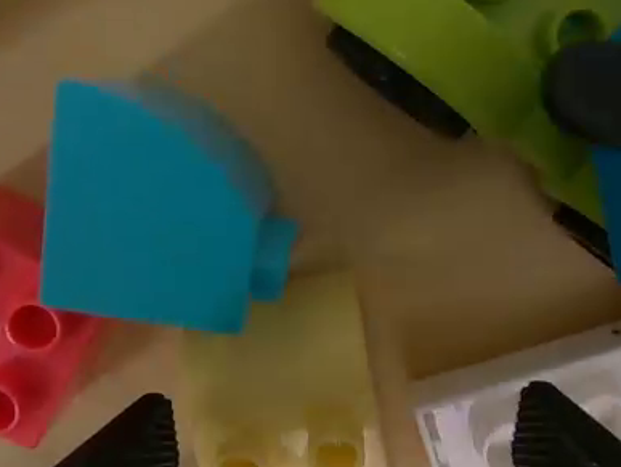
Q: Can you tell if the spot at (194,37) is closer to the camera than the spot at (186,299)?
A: No
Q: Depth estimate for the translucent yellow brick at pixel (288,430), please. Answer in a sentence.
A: I'd say 4.4 inches.
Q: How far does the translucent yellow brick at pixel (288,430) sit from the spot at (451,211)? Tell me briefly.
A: Straight line: 2.0 inches.
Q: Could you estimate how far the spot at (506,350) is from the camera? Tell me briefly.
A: Somewhere near 5.0 inches.
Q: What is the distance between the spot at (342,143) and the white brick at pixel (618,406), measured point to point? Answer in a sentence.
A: It comes to 2.8 inches.
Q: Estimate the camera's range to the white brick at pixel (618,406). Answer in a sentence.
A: It's about 4.6 inches away.
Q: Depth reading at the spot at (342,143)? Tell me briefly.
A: Depth: 4.7 inches.
